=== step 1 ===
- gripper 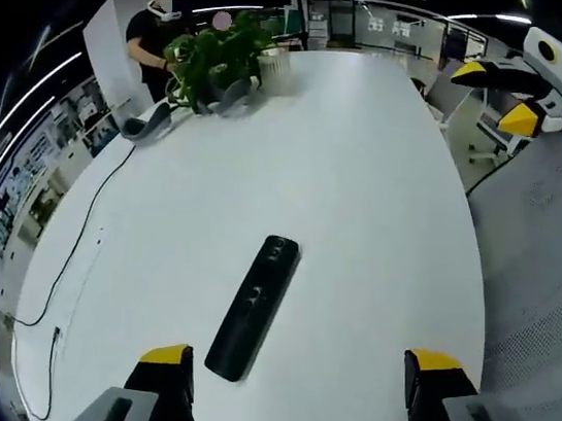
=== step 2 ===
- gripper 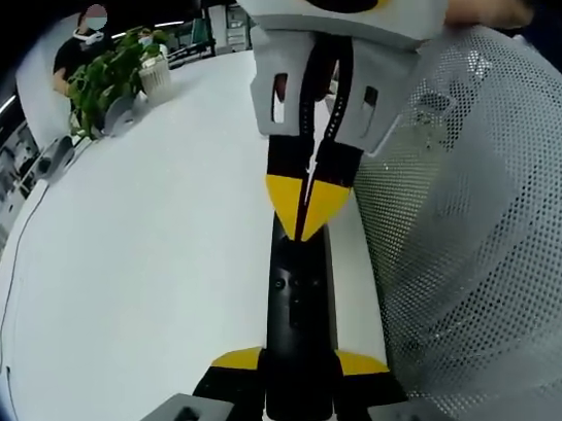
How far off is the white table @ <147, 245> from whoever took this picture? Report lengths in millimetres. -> 179
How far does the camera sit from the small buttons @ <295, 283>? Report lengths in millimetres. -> 127
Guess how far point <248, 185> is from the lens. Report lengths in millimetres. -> 215
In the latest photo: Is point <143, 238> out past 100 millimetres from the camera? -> yes
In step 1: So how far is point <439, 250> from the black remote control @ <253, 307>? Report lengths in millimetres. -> 212
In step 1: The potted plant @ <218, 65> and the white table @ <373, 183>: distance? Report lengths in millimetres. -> 495
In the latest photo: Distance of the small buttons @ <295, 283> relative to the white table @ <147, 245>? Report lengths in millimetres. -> 148
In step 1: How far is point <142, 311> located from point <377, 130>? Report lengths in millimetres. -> 475
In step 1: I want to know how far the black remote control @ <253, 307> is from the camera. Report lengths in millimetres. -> 184
